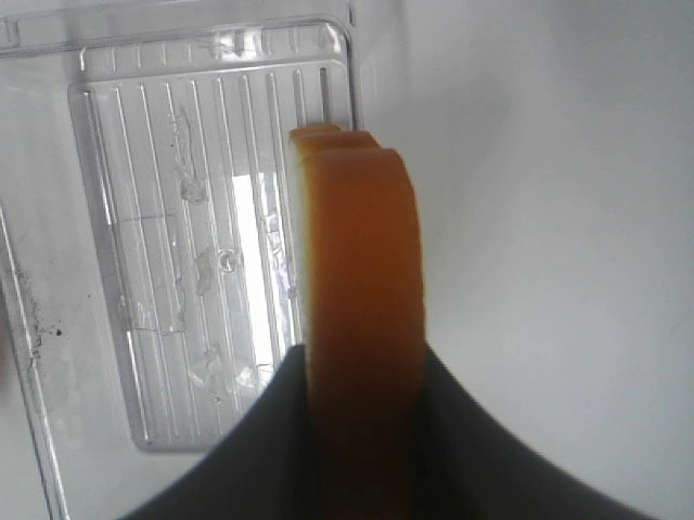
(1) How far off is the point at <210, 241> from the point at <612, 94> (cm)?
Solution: 17.0
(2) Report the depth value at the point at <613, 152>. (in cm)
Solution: 20.9
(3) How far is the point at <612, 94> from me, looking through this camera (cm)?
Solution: 20.5
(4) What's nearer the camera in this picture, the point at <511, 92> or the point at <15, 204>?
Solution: point at <511, 92>
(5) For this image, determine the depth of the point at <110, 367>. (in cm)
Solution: 25.4
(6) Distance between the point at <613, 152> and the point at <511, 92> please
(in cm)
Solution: 4.5
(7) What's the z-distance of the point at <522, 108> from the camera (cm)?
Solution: 21.0
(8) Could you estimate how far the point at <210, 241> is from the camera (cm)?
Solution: 23.5
